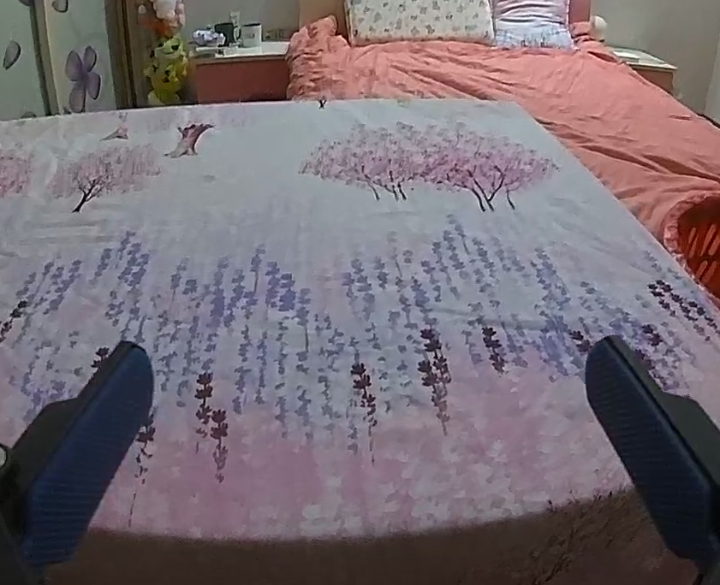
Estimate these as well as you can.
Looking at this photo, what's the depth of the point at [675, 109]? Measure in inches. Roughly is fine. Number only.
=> 60
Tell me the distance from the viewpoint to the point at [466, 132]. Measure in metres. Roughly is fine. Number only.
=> 0.58
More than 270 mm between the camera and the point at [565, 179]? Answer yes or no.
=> yes
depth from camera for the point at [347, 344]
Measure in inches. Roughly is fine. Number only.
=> 12
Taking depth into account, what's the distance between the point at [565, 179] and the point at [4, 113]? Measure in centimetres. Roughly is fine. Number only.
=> 154
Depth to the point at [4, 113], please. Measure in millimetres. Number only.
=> 1250
